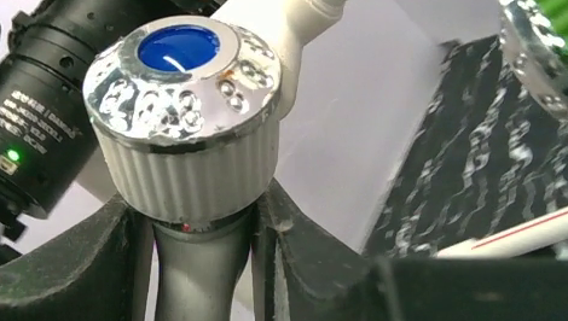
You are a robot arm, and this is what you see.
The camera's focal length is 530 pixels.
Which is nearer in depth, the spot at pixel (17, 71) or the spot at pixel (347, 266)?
the spot at pixel (347, 266)
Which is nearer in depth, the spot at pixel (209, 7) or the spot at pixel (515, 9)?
the spot at pixel (515, 9)
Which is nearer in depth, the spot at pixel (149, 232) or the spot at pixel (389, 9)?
the spot at pixel (149, 232)
